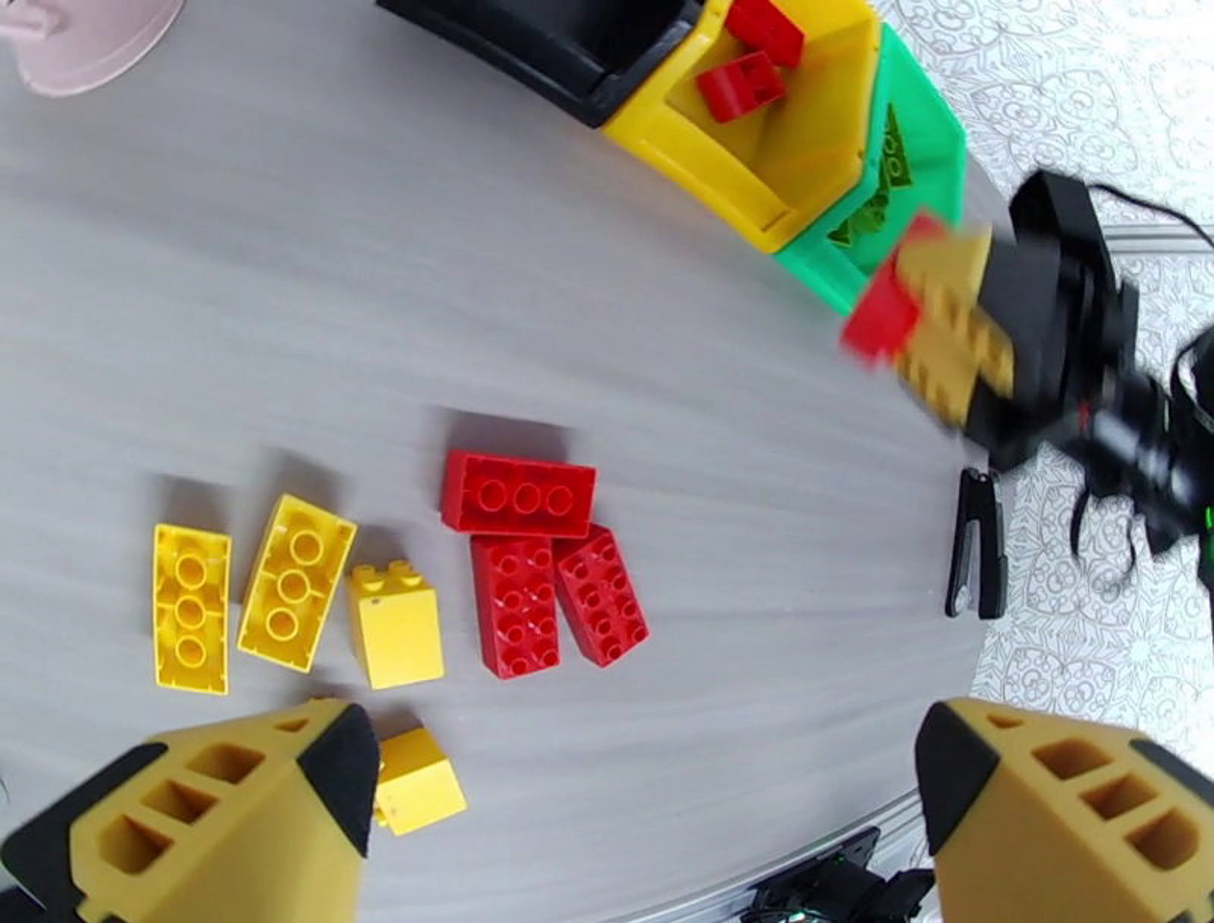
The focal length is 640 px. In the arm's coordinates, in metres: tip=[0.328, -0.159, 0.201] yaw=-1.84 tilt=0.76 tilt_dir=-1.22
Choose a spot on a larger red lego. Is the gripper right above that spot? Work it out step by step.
Larger red lego: pixel (495, 495)
Going straight down, the gripper lands at: (356, 554)
Gap right in the picture ≈ 0.060 m
Gap up in the picture ≈ 0.019 m
Picture right, in the arm's axes = (cos(yaw), sin(yaw)) = (cos(-1.84), sin(-1.84)) = (-0.266, -0.964)
Picture up, in the arm's axes = (-sin(yaw), cos(yaw)) = (0.964, -0.266)
Move = gap right × picture right + gap up × picture up = 0.060 × (-0.266, -0.964) + 0.019 × (0.964, -0.266) = (0.002, -0.063) m
New position = tip + move = (0.328, -0.159) + (0.002, -0.063) = (0.330, -0.222) m
Length of the move = √(0.002² + (-0.063)²) = 0.063 m
Lined up (within 0.02 m)? 0.063 ≥ 0.02, so no
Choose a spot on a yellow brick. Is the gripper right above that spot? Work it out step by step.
Yellow brick: pixel (393, 603)
Going straight down, the gripper lands at: (356, 554)
Gap right in the picture ≈ 0.010 m
Gap up in the picture ≈ -0.018 m
Picture right, in the arm's axes = (cos(yaw), sin(yaw)) = (cos(-1.84), sin(-1.84)) = (-0.266, -0.964)
Picture up, in the arm's axes = (-sin(yaw), cos(yaw)) = (0.964, -0.266)
Move = gap right × picture right + gap up × picture up = 0.010 × (-0.266, -0.964) + (-0.018) × (0.964, -0.266) = (-0.020, -0.005) m
New position = tip + move = (0.328, -0.159) + (-0.020, -0.005) = (0.308, -0.164) m
Length of the move = √((-0.020)² + (-0.005)²) = 0.021 m
Lined up (within 0.02 m)? 0.021 ≥ 0.02, so no
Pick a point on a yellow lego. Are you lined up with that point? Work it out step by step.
Yellow lego: pixel (305, 545)
Going straight down, the gripper lands at: (356, 554)
Gap right in the picture ≈ -0.020 m
Gap up in the picture ≈ 0.004 m
Picture right, in the arm's axes = (cos(yaw), sin(yaw)) = (cos(-1.84), sin(-1.84)) = (-0.266, -0.964)
Picture up, in the arm's axes = (-sin(yaw), cos(yaw)) = (0.964, -0.266)
Move = gap right × picture right + gap up × picture up = -0.020 × (-0.266, -0.964) + 0.004 × (0.964, -0.266) = (0.009, 0.018) m
New position = tip + move = (0.328, -0.159) + (0.009, 0.018) = (0.337, -0.141) m
Length of the move = √(0.009² + 0.018²) = 0.02012 m
Lined up (within 0.02 m)? 0.02012 ≥ 0.02, so no
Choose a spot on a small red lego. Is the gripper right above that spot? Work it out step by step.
Small red lego: pixel (597, 594)
Going straight down, the gripper lands at: (356, 554)
Gap right in the picture ≈ 0.110 m
Gap up in the picture ≈ -0.031 m
Picture right, in the arm's axes = (cos(yaw), sin(yaw)) = (cos(-1.84), sin(-1.84)) = (-0.266, -0.964)
Picture up, in the arm's axes = (-sin(yaw), cos(yaw)) = (0.964, -0.266)
Move = gap right × picture right + gap up × picture up = 0.110 × (-0.266, -0.964) + (-0.031) × (0.964, -0.266) = (-0.059, -0.098) m
New position = tip + move = (0.328, -0.159) + (-0.059, -0.098) = (0.269, -0.257) m
Length of the move = √((-0.059)² + (-0.098)²) = 0.114 m
Lined up (within 0.02 m)? 0.114 ≥ 0.02, so no
